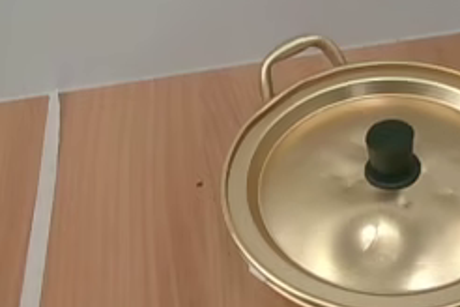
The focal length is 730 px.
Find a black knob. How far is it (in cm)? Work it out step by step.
Pixel: (393, 165)
Opposite edges: (392, 120), (392, 188)
Apparent size = 188 - 120 = 68 px
Real size ≈ 3.3 cm
Distance from the camera = focal length × real size / apparent size = 730 × 3.3 / 68 = 35.4 cm
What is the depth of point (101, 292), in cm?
42.8
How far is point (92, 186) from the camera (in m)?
0.484
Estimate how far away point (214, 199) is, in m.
0.467
